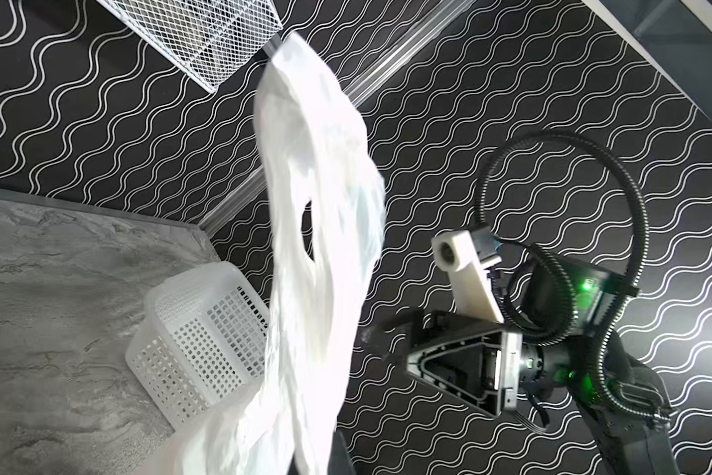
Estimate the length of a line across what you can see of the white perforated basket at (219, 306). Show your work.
Real span ≈ 24.5 cm
Edge pixels: (136, 376), (261, 300)
Span in pixels = √((261 − 136)² + (376 − 300)²) = 146 px
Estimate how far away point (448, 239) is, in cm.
29.4
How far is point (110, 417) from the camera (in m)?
0.386
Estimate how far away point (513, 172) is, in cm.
68.5
